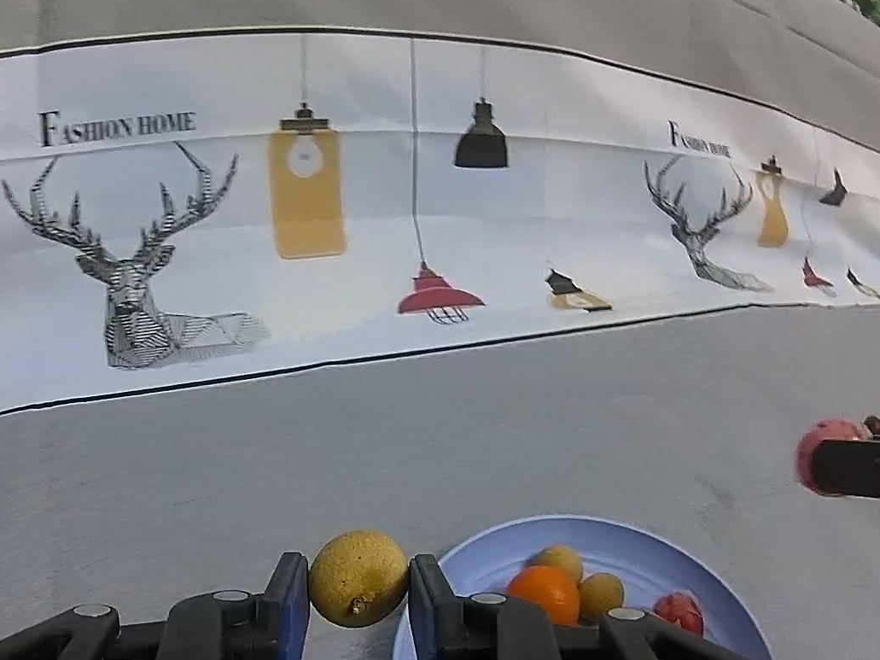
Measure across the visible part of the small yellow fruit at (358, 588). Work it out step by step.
True span ≈ 2.3 cm
Edges: (358, 531), (358, 627)
Apparent span = 627 − 531 = 96 px
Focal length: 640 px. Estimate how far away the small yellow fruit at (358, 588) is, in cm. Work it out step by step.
Distance from the camera = focal length × true span ÷ apparent span = 640 × 2.3 ÷ 96 = 15.3 cm
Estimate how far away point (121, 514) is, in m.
0.335
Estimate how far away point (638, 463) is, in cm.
40.6
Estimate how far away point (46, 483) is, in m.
0.343
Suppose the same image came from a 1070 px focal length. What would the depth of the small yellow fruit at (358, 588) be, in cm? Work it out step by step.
Distance from the camera = focal length × true span ÷ apparent span = 1070 × 2.3 ÷ 96 = 25.6 cm
